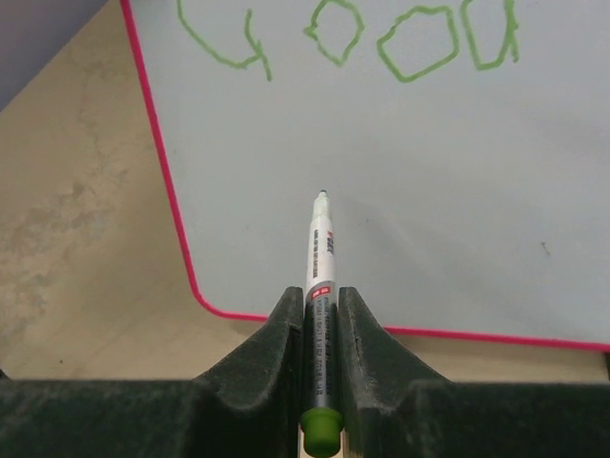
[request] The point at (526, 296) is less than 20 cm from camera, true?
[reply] No.
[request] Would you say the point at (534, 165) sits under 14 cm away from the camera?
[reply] No.
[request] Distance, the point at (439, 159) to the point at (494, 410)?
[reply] roughly 23.9 cm
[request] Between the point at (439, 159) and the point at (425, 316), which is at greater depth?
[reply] The point at (425, 316) is more distant.
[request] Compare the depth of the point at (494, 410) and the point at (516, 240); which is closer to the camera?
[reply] The point at (494, 410) is the nearer one.
